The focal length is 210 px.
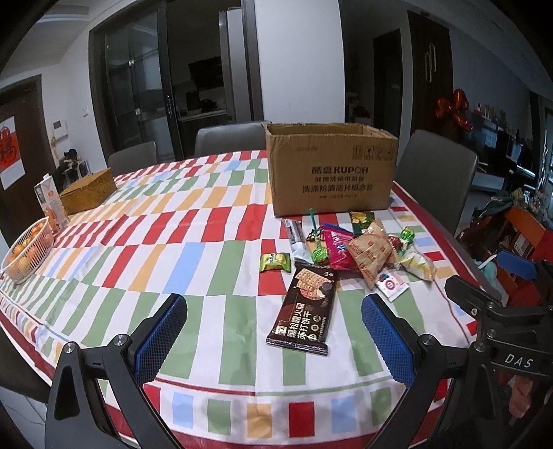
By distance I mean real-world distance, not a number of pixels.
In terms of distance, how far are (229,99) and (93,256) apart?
5.388ft

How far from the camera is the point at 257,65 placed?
110.7 centimetres

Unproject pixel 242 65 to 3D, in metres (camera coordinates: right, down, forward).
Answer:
(-0.234, -1.255, 1.187)

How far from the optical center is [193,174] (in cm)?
63.2

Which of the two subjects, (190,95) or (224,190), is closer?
(224,190)

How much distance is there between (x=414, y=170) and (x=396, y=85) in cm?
244.8

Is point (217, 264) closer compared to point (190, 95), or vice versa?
point (217, 264)

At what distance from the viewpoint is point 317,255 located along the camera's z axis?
0.916 ft

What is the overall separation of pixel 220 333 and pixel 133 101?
2024 millimetres

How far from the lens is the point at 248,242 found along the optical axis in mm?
337

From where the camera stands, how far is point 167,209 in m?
0.456

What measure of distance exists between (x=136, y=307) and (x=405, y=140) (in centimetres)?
294.6

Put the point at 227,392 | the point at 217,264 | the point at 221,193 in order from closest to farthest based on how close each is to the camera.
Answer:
the point at 227,392
the point at 217,264
the point at 221,193

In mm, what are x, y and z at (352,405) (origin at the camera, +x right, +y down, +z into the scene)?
(70, 153, 134)

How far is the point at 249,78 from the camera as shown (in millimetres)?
1210

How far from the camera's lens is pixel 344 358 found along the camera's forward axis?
0.580 feet

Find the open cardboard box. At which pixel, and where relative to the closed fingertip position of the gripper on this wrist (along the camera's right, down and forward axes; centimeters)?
[332,173], offset (9.8, -13.8, 20.5)

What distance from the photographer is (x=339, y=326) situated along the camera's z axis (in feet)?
0.686

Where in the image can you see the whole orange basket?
(28, 252)
